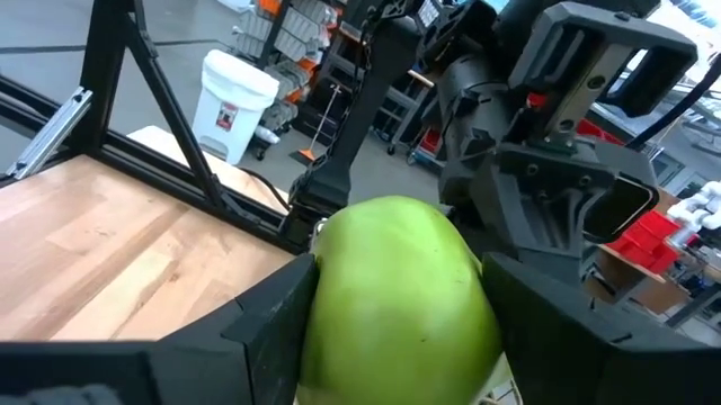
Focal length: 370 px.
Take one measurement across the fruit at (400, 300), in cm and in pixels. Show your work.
True size ≈ 4.3 cm
Edge pixels: (312, 300), (487, 300)
Size in the image = 487 − 312 = 175 px
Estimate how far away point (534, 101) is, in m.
0.171
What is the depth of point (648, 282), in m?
2.855
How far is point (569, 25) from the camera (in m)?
0.135
